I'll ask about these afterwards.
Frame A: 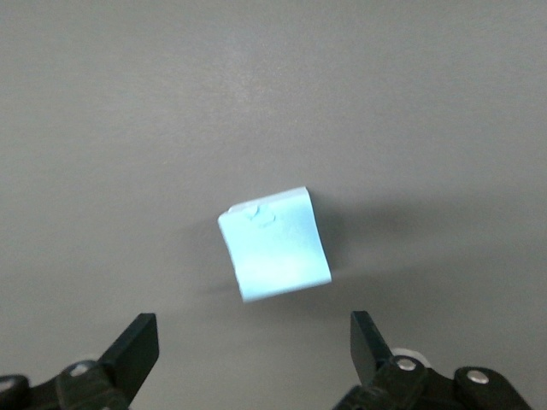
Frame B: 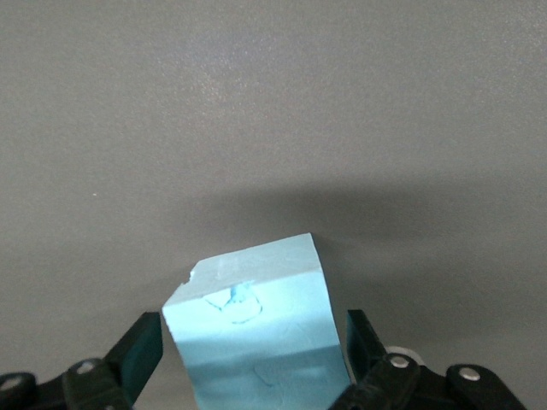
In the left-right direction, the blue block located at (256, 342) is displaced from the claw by 3 mm to the right.
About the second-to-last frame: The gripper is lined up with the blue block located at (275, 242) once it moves 10 mm to the right and 35 mm up.
